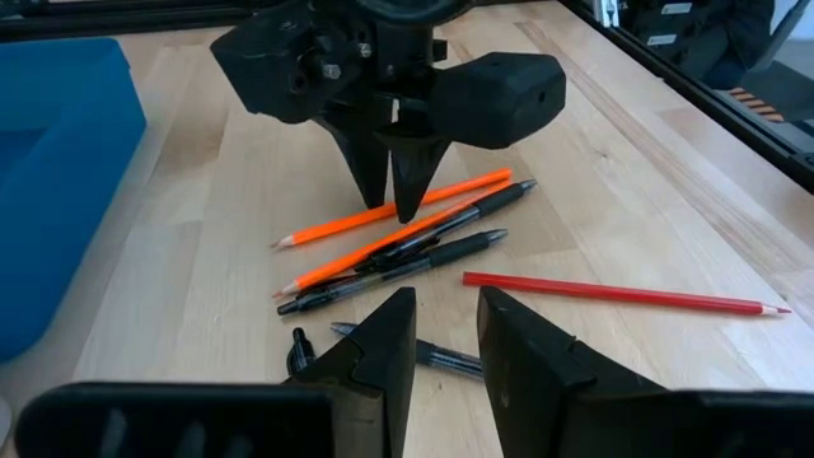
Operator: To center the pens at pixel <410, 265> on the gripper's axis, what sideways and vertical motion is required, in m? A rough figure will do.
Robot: It's 0.01 m left and 0.04 m down in the gripper's frame.
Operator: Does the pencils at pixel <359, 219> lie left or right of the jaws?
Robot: For the pencils at pixel <359, 219>, it's left.
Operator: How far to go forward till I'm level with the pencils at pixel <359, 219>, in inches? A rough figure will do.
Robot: Estimated 6 in.
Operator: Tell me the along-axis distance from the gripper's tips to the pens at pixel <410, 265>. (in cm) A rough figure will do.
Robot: 12 cm ahead.
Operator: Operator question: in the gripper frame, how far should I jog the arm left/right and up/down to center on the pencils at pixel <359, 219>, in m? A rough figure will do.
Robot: You'd move 0.04 m left and 0.03 m down.
